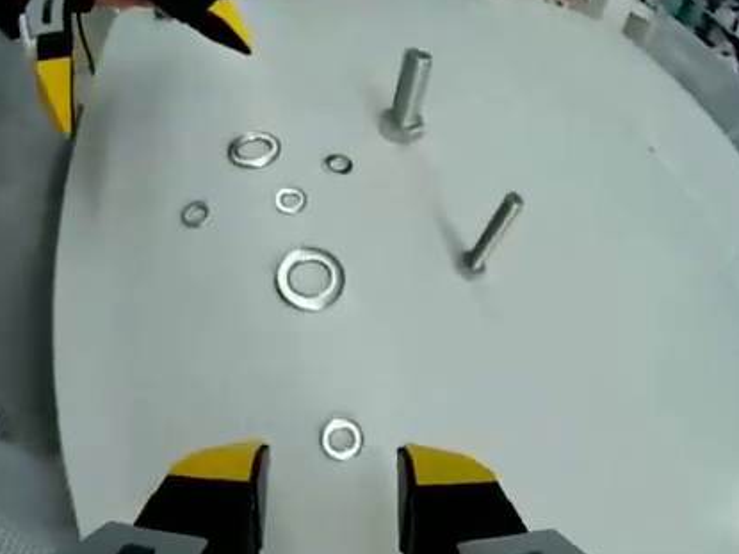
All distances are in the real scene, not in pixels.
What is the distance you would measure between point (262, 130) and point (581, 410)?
0.268 m

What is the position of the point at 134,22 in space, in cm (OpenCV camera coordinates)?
(-29.6, -34.5, 34.2)

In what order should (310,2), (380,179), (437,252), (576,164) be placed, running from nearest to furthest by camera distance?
(437,252) → (380,179) → (576,164) → (310,2)

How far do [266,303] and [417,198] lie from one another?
0.113 metres

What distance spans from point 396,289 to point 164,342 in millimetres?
120

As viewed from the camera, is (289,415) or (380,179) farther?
(380,179)

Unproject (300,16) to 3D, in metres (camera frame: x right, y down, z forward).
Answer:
(-0.069, -0.301, 0.356)

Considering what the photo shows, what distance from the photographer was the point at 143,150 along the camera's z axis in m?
0.222

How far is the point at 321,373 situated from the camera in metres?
0.168

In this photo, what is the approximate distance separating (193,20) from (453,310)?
0.252 metres

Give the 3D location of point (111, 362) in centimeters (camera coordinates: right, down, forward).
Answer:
(-12.6, 4.3, 15.1)

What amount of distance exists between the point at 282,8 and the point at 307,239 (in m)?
0.359

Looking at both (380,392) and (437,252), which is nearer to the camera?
(380,392)

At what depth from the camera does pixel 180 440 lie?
0.463ft

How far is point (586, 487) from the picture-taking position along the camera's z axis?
0.155 meters

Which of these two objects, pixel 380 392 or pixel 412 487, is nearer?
pixel 412 487

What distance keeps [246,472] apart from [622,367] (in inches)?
8.65

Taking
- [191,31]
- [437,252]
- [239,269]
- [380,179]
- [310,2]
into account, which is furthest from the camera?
[310,2]

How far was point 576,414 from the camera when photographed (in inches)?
6.89

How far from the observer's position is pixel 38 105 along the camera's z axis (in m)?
0.196

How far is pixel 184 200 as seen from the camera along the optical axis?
20.4 centimetres

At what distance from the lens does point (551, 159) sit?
27.9 cm

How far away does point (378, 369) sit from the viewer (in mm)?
173
